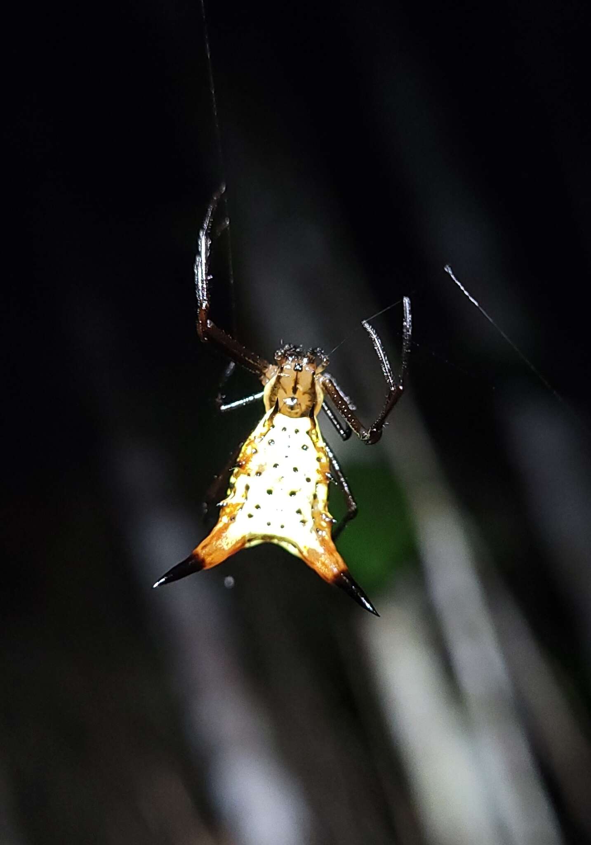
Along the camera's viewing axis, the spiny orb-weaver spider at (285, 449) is 3.0 centimetres out.
